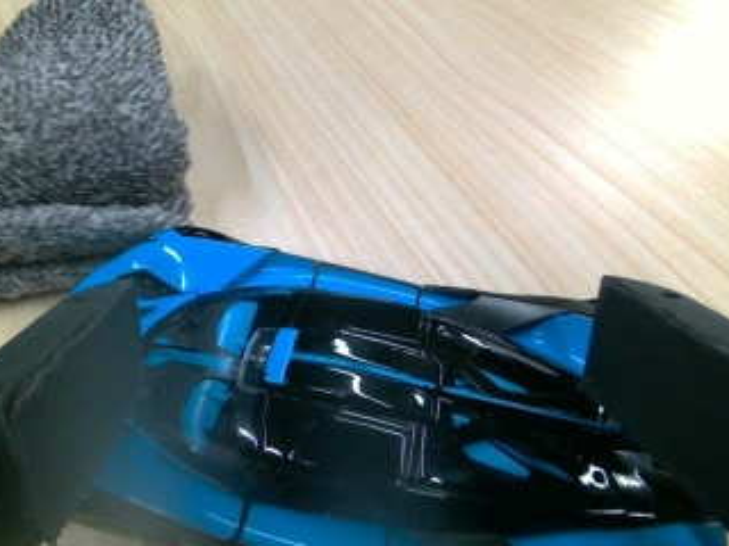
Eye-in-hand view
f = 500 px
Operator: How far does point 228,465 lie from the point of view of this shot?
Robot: 88 millimetres
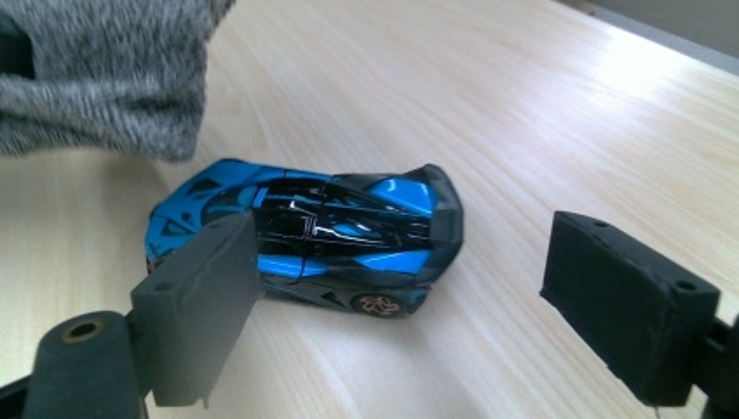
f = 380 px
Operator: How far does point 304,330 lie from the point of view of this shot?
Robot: 166 millimetres
